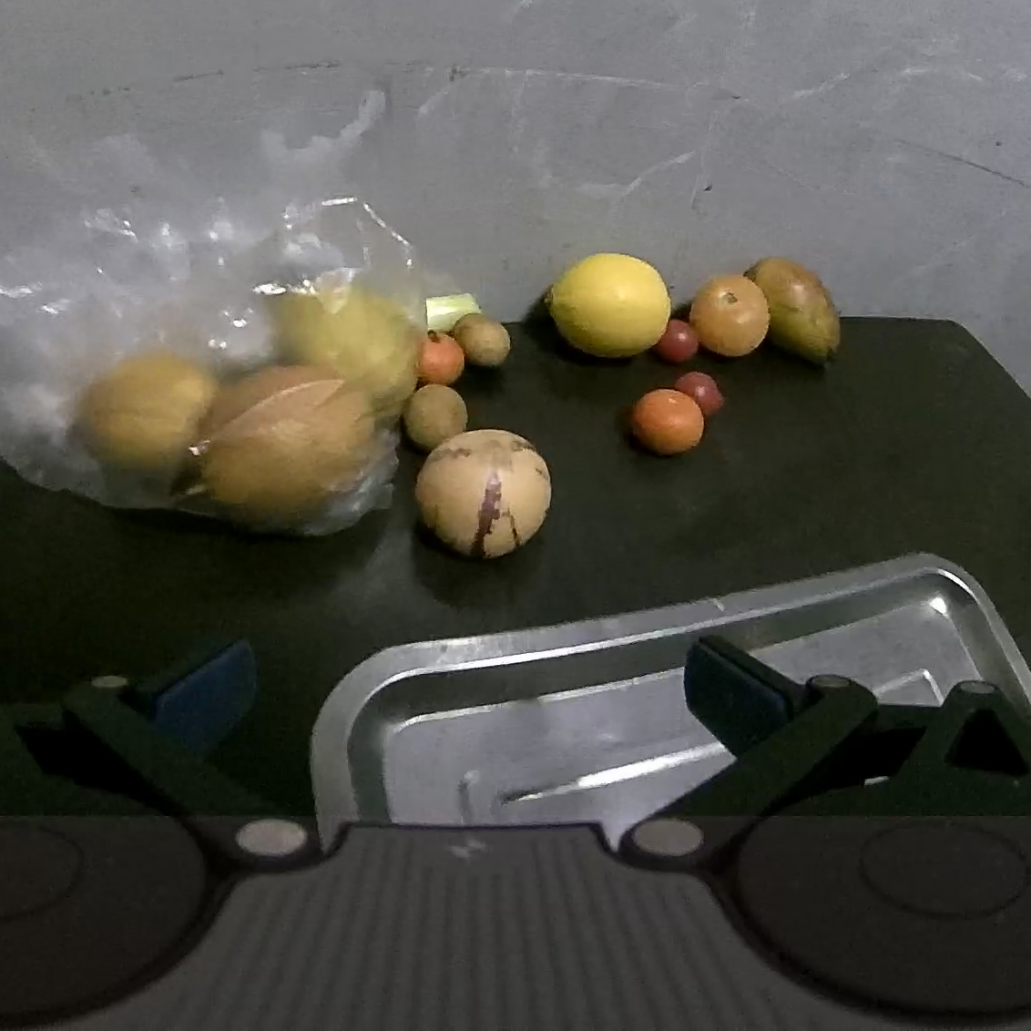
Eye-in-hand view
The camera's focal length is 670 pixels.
At a constant speed, which of the mango or the round striped melon would the camera reach sooner if heading straight for it? -> The round striped melon.
Flicking between left and right images of a stereo camera here, which would appear to jump less: the round striped melon or the mango? -> The mango.
To separate the mango from the round striped melon by inserting the gripper between them, on which side of the mango does it enter in the image, left or right? -> Left.
If I poke the left side of the mango, as seen in the image, does it move closer to the lemon? -> No.
